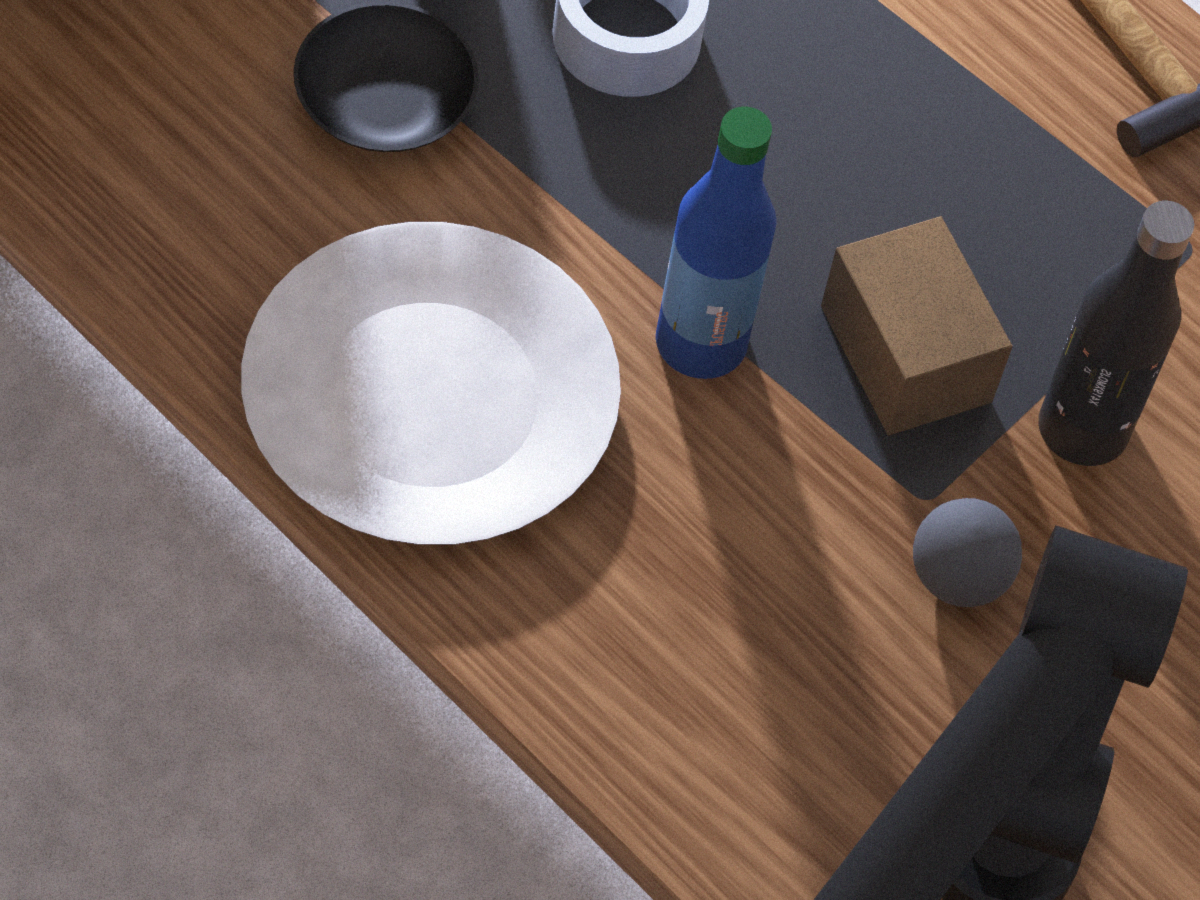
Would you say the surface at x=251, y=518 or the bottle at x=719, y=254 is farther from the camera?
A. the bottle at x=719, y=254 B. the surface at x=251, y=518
B
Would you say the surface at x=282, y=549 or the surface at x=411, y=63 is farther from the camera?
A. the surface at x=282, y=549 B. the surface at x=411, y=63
A
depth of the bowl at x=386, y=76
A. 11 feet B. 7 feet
B
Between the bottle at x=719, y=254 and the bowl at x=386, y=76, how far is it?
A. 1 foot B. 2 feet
A
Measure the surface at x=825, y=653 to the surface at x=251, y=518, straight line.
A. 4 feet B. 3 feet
A
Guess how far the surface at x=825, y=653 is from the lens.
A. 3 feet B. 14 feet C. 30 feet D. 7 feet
D
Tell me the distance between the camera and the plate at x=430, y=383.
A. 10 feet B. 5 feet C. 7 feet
C
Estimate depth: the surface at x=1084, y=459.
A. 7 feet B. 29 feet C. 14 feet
A
